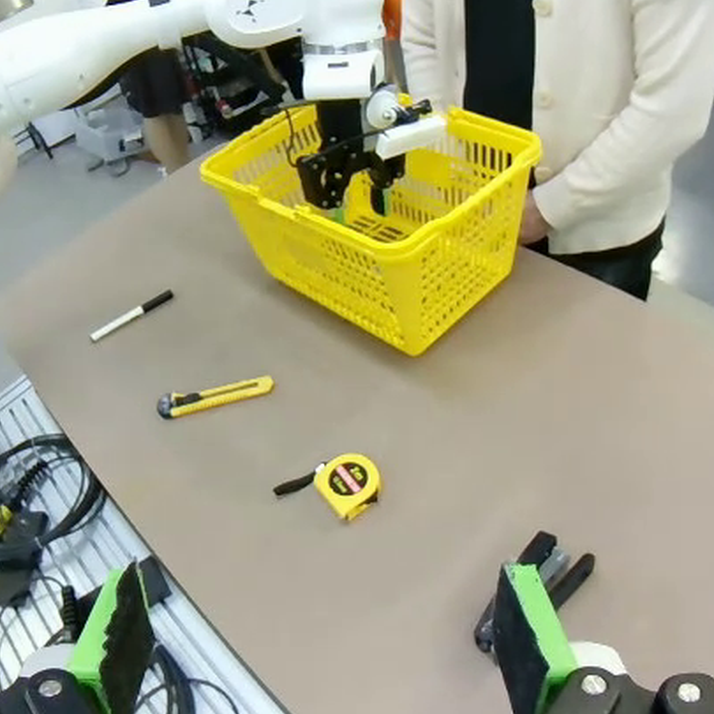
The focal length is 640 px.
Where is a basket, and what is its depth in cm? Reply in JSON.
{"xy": [420, 260], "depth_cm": 58.9}
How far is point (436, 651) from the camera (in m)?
0.501
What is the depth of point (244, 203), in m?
0.725
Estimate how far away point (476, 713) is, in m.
0.457
